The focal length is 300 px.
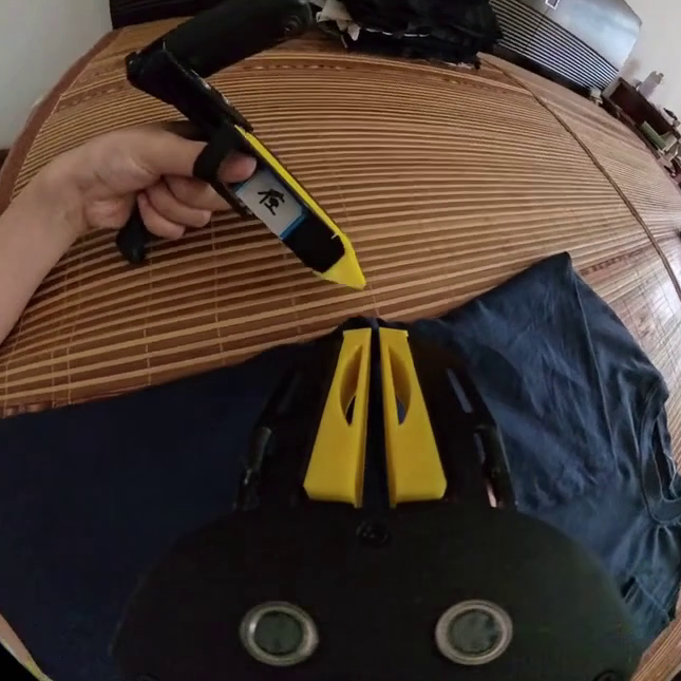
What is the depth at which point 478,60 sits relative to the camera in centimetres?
45.8

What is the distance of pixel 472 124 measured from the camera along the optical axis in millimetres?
368

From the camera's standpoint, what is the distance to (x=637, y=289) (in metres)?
0.314

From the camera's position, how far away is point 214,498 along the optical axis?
0.588ft

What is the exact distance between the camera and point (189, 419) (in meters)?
0.192

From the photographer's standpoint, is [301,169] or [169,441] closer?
[169,441]

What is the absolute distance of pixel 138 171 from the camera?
14.0cm

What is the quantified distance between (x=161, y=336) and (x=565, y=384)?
1.203ft

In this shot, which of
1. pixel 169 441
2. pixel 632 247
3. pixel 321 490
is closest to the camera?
pixel 321 490

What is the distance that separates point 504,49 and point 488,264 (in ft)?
4.103

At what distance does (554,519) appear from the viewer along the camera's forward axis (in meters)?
0.202

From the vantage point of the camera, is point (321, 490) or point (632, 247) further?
point (632, 247)

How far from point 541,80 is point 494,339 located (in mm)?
1177

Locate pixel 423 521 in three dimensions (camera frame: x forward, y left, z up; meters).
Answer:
(0.050, -0.015, -0.034)

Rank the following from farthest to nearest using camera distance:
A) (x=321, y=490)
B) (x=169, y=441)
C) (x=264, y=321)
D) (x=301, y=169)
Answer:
(x=301, y=169)
(x=264, y=321)
(x=169, y=441)
(x=321, y=490)

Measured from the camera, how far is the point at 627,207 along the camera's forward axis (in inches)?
15.42

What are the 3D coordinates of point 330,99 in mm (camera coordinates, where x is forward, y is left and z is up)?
(329, 22, 331)

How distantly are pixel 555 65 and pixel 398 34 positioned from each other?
1201mm

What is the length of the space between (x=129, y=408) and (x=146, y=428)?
0.020 m

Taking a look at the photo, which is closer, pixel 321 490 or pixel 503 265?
pixel 321 490

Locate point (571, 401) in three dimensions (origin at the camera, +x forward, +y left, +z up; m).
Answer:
(0.239, -0.226, -0.070)

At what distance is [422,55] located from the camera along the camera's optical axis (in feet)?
1.424
